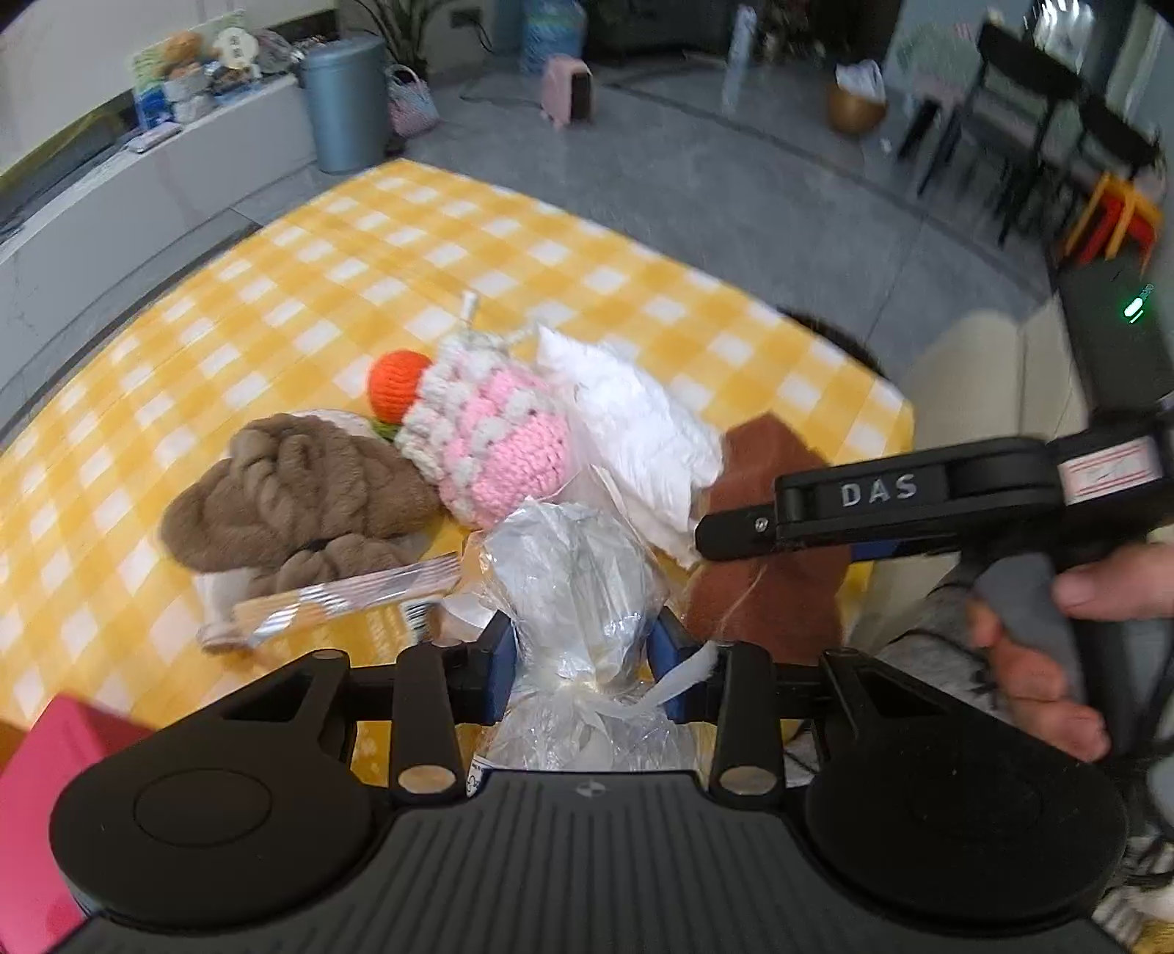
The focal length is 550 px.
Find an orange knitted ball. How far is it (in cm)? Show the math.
Location: (397, 386)
Opposite edges: (376, 418), (408, 349)
Size in pixels = √((408 − 376)² + (418 − 349)²) = 76 px
Real size ≈ 4.0 cm
Distance = focal length × real size / size in pixels = 550 × 4.0 / 76 = 28.9 cm
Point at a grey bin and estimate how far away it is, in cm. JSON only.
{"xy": [345, 103], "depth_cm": 112.8}
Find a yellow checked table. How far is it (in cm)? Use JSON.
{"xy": [441, 243], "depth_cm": 40.9}
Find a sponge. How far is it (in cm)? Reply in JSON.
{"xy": [771, 580], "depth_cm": 18.2}
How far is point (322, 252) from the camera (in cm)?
39.9
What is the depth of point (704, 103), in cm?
187.1
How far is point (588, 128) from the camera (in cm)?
154.8
